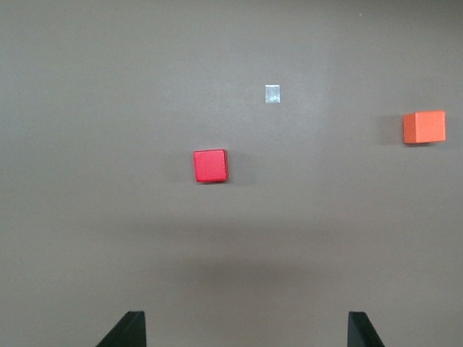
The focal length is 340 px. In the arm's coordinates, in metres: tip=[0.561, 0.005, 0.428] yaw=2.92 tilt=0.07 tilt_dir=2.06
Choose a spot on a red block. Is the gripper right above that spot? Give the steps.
Red block: pixel (210, 163)
Spot straight below the gripper: (252, 191)
Gap right in the picture: about -0.064 m
Gap up in the picture: about 0.053 m
Picture right, in the arm's axes = (cos(yaw), sin(yaw)) = (cos(2.92), sin(2.92)) = (-0.976, 0.220)
Picture up, in the arm's axes = (-sin(yaw), cos(yaw)) = (-0.220, -0.976)
Move = gap right * picture right + gap up * picture up = -0.064 * (-0.976, 0.220) + 0.053 * (-0.220, -0.976) = (0.051, -0.066) m
Goal = tip + move = (0.561, 0.005) + (0.051, -0.066) = (0.612, -0.061) m
Length of the move = sqrt(0.051^2 + (-0.066)^2) = 0.083 m
Lined up (within 0.02 m)? 0.083 >= 0.02, so no
